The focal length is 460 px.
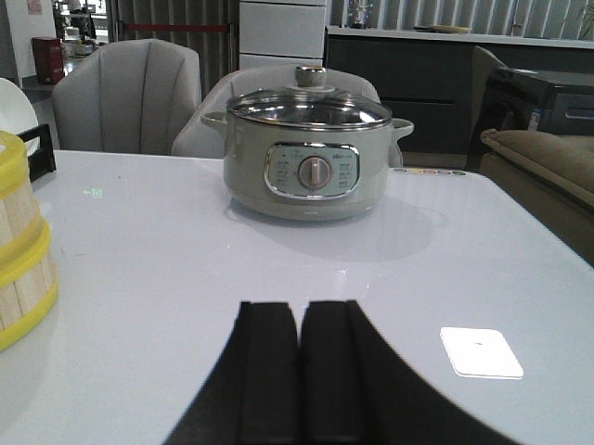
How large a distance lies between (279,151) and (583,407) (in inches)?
15.41

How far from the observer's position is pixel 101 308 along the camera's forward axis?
434 mm

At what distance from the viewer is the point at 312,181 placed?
567 mm

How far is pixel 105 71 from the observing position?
58.81 inches

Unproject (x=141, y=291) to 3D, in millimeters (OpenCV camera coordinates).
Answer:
(-154, 80, 462)

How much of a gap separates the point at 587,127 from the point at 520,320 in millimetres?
1594

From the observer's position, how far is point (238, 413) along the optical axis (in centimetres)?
7.8

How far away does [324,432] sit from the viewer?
81 millimetres

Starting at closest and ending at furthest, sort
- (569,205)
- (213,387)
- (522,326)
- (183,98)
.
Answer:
(213,387) < (522,326) < (569,205) < (183,98)

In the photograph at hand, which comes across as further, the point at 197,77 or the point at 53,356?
the point at 197,77

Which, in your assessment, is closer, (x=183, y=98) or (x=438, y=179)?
(x=438, y=179)

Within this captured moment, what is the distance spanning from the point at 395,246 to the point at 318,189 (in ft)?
0.402

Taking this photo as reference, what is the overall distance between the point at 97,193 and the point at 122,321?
0.337 metres

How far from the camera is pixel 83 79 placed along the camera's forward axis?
1461mm

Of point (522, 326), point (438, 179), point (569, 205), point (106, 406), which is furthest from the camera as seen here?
point (569, 205)

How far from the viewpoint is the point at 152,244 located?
0.556 meters

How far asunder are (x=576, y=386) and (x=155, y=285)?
0.390m

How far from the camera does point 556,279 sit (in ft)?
1.738

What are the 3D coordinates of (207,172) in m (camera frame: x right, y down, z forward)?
(-0.153, -0.069, 0.808)

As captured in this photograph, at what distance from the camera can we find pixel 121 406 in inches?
12.97

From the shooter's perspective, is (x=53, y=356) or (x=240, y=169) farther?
(x=240, y=169)

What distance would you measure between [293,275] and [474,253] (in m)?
0.241

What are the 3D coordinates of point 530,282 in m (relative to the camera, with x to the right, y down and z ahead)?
(0.266, 0.080, 0.519)
